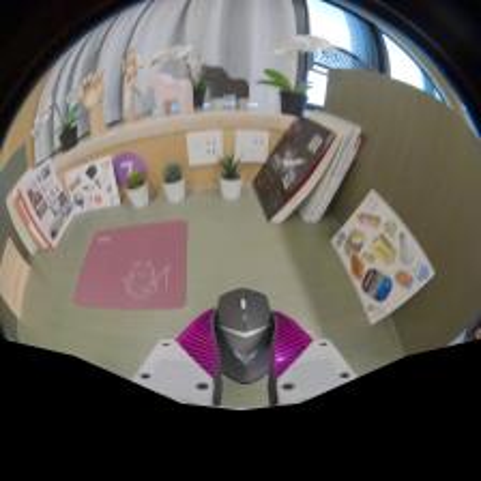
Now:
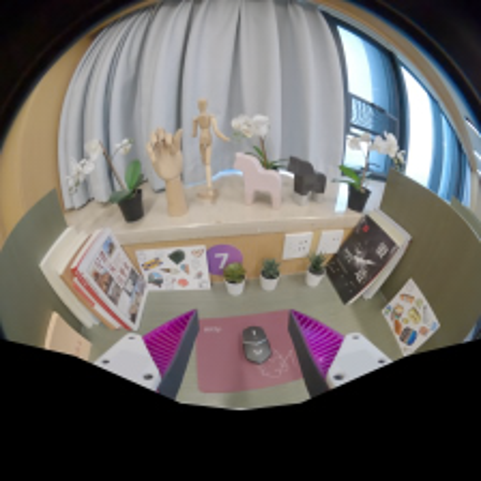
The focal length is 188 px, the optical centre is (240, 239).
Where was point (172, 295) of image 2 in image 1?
[92, 214]
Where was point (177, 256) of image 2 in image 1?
[91, 171]
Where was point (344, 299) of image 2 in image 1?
[269, 215]
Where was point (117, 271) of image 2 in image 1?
[47, 192]
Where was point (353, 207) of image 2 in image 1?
[287, 111]
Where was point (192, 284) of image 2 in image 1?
[105, 200]
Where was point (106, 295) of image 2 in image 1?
[34, 210]
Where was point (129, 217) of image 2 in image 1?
[65, 147]
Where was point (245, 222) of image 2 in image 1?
[142, 125]
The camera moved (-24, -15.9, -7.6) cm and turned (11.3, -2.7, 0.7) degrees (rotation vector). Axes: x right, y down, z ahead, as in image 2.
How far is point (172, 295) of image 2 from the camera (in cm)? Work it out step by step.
Same point in image 1: (92, 214)
Lens distortion: too large to triangulate
Depth by eye ≈ 54.6 cm
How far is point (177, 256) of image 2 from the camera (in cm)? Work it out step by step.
Same point in image 1: (91, 171)
Lens distortion: too large to triangulate
Depth by eye ≈ 51.1 cm
